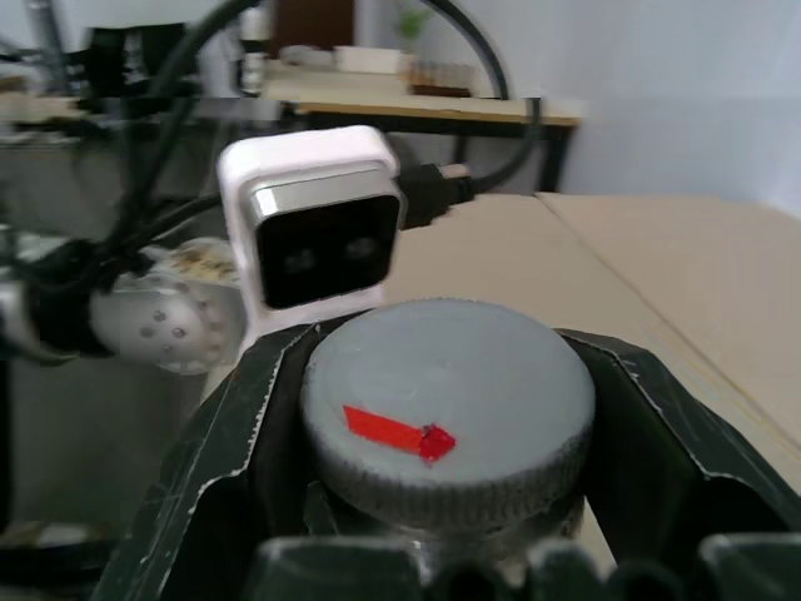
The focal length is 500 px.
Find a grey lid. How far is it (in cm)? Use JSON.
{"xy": [479, 369], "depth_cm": 7.6}
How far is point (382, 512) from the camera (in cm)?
6.4
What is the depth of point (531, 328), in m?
0.084
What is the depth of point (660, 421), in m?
0.062
